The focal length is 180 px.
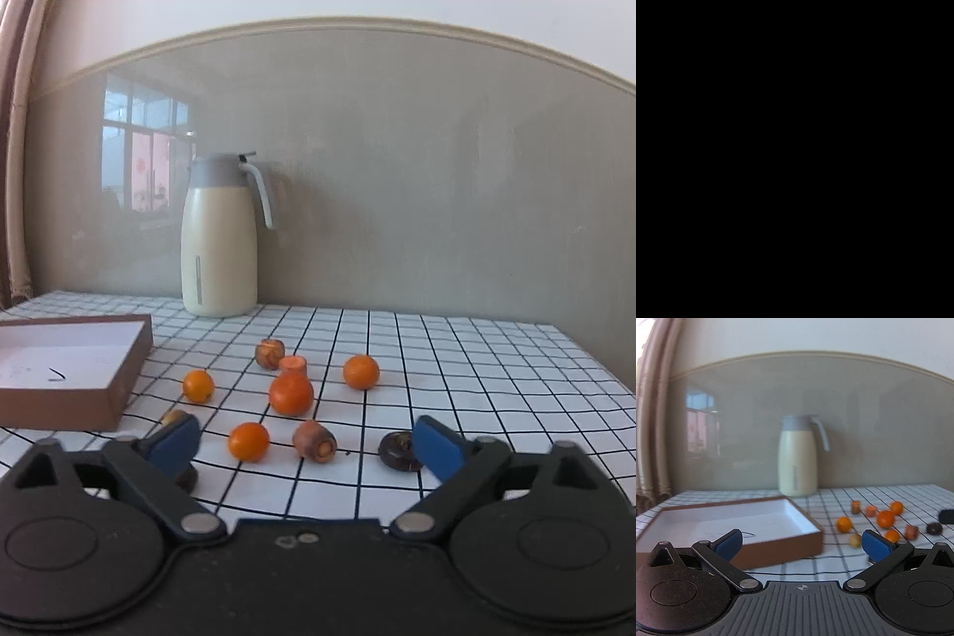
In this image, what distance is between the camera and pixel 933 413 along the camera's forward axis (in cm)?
64.5

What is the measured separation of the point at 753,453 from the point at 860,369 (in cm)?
55.9

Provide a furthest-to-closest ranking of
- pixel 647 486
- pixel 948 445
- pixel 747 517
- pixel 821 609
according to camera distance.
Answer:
pixel 948 445 > pixel 647 486 > pixel 747 517 > pixel 821 609

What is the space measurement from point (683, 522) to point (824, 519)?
351 mm

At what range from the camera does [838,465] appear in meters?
0.698

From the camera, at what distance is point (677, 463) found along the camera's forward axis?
0.712 metres

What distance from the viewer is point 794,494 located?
0.596m

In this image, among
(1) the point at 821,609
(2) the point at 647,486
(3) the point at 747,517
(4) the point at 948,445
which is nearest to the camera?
(1) the point at 821,609

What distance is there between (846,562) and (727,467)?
602 mm

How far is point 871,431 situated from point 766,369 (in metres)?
0.492

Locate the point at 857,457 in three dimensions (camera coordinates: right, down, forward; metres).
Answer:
(0.246, -0.079, 0.691)

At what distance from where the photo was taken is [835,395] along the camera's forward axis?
0.656 m

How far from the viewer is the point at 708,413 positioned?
0.679 metres

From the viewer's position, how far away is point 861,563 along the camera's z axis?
249mm

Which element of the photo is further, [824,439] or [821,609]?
[824,439]

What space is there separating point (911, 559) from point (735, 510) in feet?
1.353

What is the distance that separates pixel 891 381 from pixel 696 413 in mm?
850

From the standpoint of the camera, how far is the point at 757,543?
24.3 cm

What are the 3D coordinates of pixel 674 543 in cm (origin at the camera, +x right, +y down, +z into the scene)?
(-24.5, 12.9, 29.2)

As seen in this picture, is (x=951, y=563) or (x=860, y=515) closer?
(x=951, y=563)

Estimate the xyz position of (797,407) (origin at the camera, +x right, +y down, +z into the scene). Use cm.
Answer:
(0.9, -26.5, 66.8)

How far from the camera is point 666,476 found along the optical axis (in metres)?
0.667

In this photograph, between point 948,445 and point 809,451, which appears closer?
point 809,451
